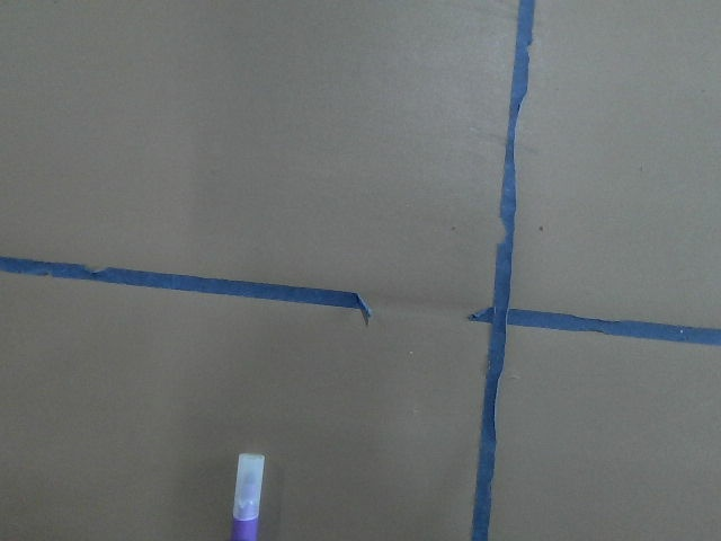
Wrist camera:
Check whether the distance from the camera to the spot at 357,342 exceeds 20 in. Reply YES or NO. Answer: NO.
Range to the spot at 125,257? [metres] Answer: ~0.343 m.
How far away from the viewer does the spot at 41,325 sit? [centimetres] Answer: ~34.1 cm.
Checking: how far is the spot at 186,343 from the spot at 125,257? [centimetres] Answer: ~7.0 cm.
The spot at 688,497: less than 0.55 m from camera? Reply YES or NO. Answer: YES.
